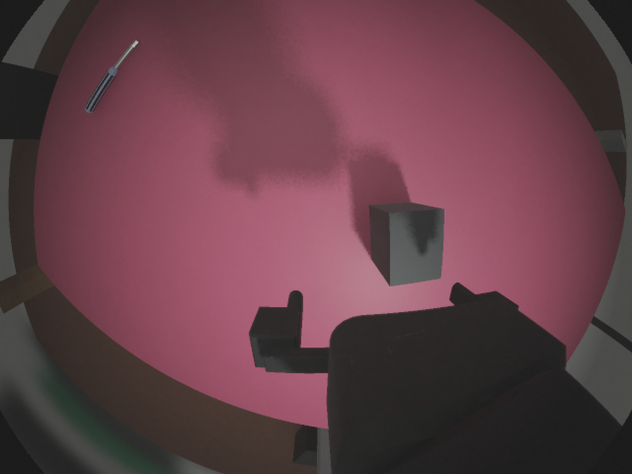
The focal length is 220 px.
Prompt: Quick one: the block at x=407, y=242 nearer the lens than the spot at pixel x=240, y=62? (yes/no)
Response: yes

Prompt: So how far away from us is the spot at pixel x=385, y=20 in this picture?
Response: 0.16 meters

Prompt: Tell me whether the spot at pixel x=224, y=417 is closer to the camera than the spot at pixel x=174, y=78. (yes/no)
Response: no

Prompt: camera to the spot at pixel x=241, y=249 longer than camera to the spot at pixel x=232, y=413? (yes/no)
Response: no

Prompt: what depth is the spot at pixel x=245, y=36 at
Response: 0.17 meters

